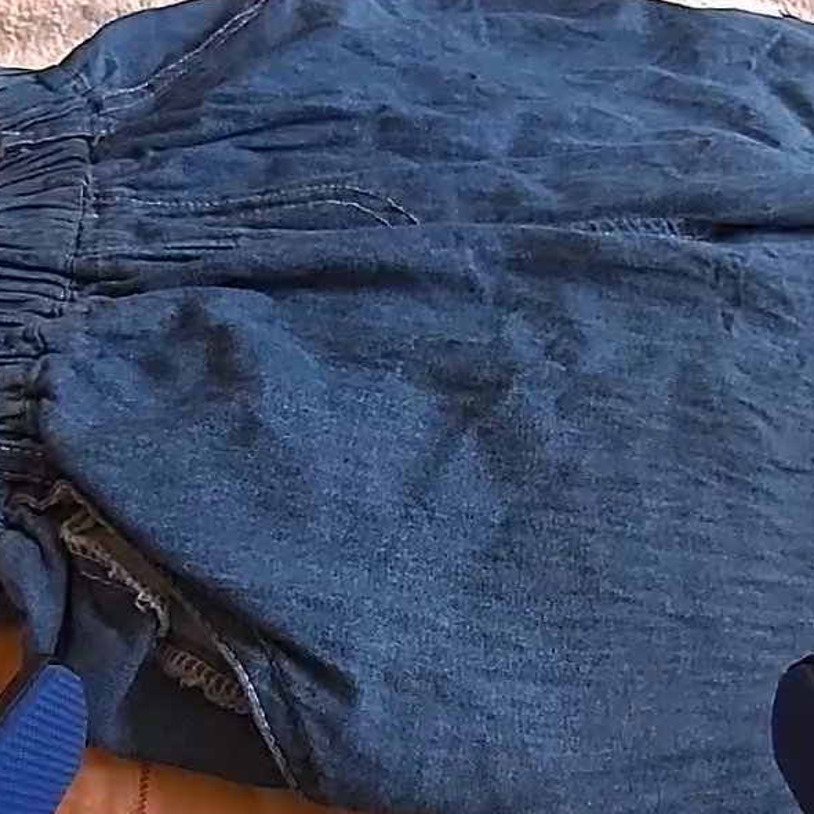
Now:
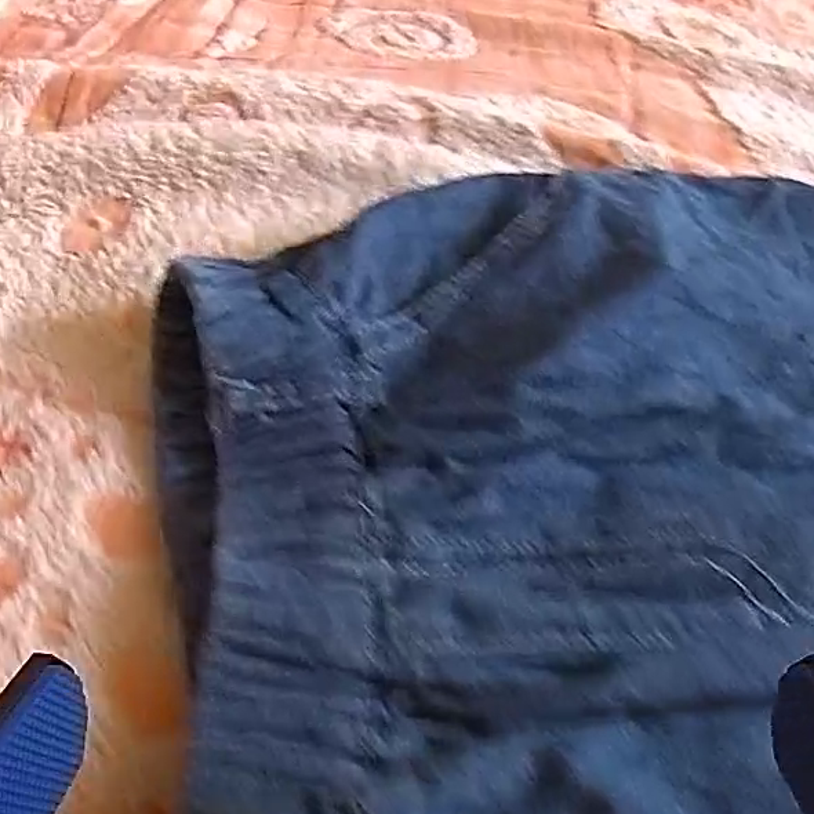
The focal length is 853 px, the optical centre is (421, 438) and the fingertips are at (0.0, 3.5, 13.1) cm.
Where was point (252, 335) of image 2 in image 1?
[21, 101]
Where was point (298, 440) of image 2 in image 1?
[46, 158]
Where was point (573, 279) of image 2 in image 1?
[268, 46]
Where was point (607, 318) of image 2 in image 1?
[283, 59]
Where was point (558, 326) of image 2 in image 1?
[243, 68]
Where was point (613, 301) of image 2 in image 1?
[290, 50]
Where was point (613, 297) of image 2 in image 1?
[291, 48]
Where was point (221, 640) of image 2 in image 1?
out of view
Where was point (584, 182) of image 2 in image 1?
out of view
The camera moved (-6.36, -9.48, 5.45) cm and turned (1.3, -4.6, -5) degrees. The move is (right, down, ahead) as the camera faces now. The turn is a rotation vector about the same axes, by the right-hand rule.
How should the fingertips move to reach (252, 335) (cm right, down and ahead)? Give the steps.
Same point in image 1: (21, 101)
Lens distortion: too large to triangulate
Depth ~ 21.2 cm
Right of the camera = (x - centre x) * depth / focal length = (252 - 421) * 21.2 / 853 = -4.2 cm
Down from the camera = (y - centre y) * depth / focal length = (335 - 438) * 21.2 / 853 = -2.6 cm
From the fingertips = (right, down, depth) - fingertips = (-4.2, -2.6, 21.2) - (0.0, 3.5, 13.1) = (-4.2, -6.1, 8.1) cm
Is that point where the fingertips would close? no
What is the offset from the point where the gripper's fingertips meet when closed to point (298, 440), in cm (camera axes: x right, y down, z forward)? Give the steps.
Same point in image 1: (46, 158)
Lens distortion: too large to triangulate
Depth ~ 20.0 cm
Right of the camera = (x - centre x) * depth / focal length = (298 - 421) * 20.0 / 853 = -2.9 cm
Down from the camera = (y - centre y) * depth / focal length = (440 - 438) * 20.0 / 853 = 0.0 cm
From the fingertips = (right, down, depth) - fingertips = (-2.9, 0.0, 20.0) - (0.0, 3.5, 13.1) = (-2.9, -3.5, 6.9) cm
Is that point where the fingertips would close? no
